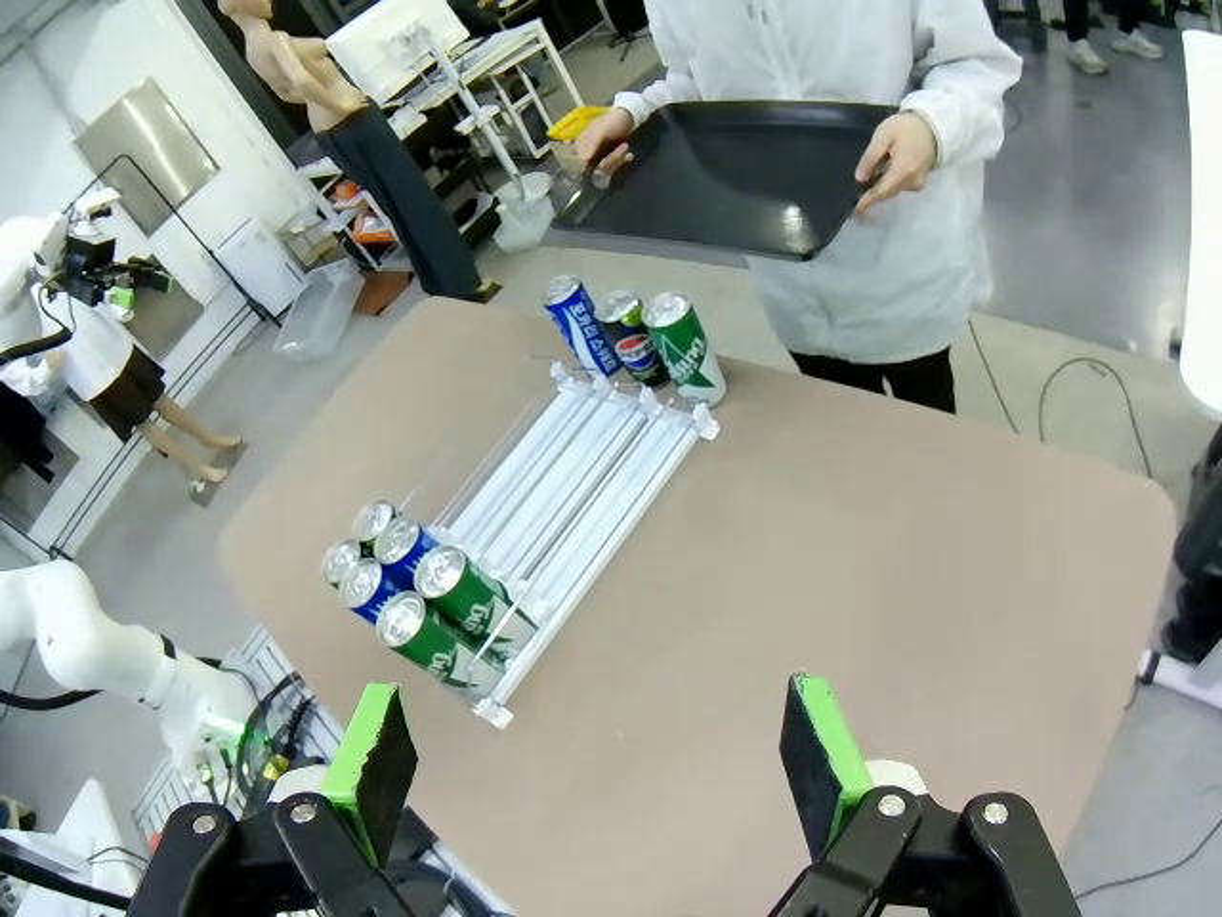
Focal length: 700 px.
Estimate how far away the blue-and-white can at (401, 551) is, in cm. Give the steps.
Actual span ≈ 5.5 cm
Endpoints: (388, 576), (417, 524)
Span in pixels = √((417 - 388)² + (576 - 524)²) = 60 px
Depth = focal length · actual span / span in pixels = 700 · 5.5 / 60 = 64.2 cm
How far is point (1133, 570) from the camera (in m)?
0.457
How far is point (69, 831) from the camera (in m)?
0.895
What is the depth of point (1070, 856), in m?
0.987
